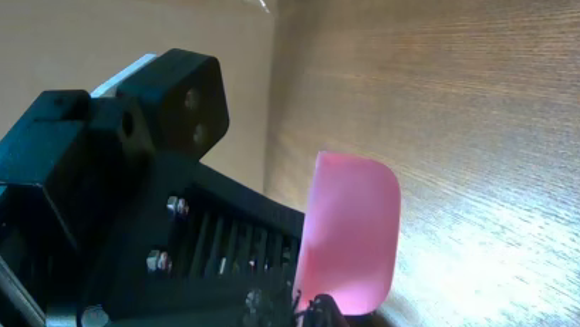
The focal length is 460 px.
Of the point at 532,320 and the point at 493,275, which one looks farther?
the point at 493,275

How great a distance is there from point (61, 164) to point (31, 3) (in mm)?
724

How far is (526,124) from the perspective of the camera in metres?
0.252

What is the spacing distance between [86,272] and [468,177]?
0.248 m

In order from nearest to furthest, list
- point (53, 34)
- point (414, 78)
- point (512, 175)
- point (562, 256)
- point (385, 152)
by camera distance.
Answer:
1. point (562, 256)
2. point (512, 175)
3. point (414, 78)
4. point (385, 152)
5. point (53, 34)

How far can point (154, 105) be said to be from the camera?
17.3 centimetres

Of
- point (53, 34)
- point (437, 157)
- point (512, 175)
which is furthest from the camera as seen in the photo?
point (53, 34)

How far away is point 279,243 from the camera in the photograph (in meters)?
0.146

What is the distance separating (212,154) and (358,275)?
0.762m

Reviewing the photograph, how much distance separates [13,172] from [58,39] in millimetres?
713

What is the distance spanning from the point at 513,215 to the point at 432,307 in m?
0.110

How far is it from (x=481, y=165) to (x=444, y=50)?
0.301 ft

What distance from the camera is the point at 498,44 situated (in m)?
0.274

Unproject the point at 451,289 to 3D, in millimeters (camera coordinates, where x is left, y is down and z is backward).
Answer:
(-111, 86, -317)

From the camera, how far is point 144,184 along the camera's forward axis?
145 millimetres

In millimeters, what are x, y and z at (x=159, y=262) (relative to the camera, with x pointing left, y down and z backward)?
(36, 27, -129)

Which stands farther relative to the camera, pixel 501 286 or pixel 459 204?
pixel 459 204

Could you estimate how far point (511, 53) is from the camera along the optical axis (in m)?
0.263

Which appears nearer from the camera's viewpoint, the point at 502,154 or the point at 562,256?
the point at 562,256

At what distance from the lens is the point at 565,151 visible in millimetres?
227

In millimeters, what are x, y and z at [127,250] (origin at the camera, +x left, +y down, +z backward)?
(45, 24, -129)

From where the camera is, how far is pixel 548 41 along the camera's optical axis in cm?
23.8

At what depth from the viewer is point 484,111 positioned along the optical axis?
286 mm
